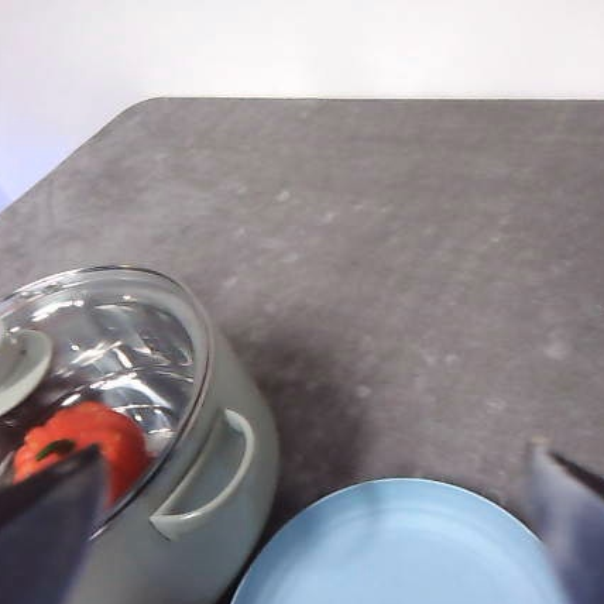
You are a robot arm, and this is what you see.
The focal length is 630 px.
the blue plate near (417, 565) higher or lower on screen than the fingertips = Lower.
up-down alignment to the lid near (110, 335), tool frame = Down by 99 millimeters.
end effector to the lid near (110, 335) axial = 330 millimeters.
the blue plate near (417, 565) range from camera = 83 millimeters.
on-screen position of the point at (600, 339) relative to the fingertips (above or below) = Above.
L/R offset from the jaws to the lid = Left by 154 millimeters.
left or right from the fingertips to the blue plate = Right.
